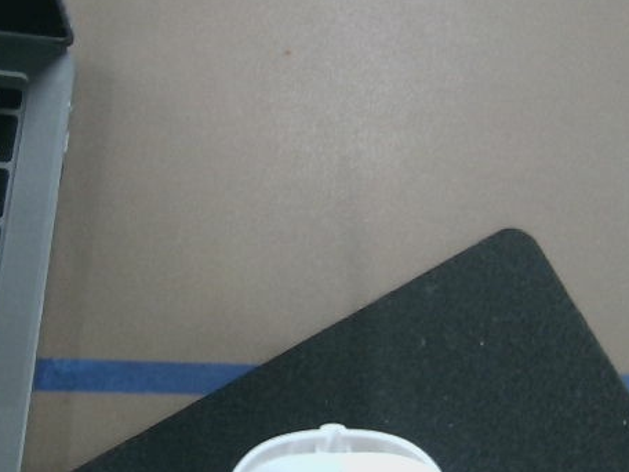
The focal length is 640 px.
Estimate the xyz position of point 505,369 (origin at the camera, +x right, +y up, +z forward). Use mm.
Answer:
(63, -44, 211)

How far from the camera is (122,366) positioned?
0.193 meters

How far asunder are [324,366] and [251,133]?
8.4 cm

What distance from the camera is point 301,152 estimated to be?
0.224 m

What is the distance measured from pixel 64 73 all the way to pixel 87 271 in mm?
68

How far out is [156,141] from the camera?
218 millimetres

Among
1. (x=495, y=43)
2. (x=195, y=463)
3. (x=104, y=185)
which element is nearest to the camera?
(x=195, y=463)

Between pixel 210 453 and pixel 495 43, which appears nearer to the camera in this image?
pixel 210 453

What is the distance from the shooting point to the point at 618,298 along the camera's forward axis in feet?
0.741

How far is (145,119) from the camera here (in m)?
0.219

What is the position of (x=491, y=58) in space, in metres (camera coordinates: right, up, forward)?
(0.067, 0.067, 0.247)

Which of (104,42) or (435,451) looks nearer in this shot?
(435,451)

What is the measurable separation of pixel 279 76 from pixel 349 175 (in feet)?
0.147

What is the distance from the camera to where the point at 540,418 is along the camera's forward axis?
0.208 m

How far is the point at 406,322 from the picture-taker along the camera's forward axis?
21.1 centimetres

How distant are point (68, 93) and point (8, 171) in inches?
1.31

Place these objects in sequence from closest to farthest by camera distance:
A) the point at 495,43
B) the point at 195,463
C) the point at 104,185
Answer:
the point at 195,463 < the point at 104,185 < the point at 495,43

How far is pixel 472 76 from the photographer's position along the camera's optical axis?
0.799 feet

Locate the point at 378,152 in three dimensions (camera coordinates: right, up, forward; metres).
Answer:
(0.022, 0.029, 0.228)

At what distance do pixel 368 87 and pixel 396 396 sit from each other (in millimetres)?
110

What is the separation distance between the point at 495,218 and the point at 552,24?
8.6 centimetres

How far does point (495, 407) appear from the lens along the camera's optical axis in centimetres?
20.7
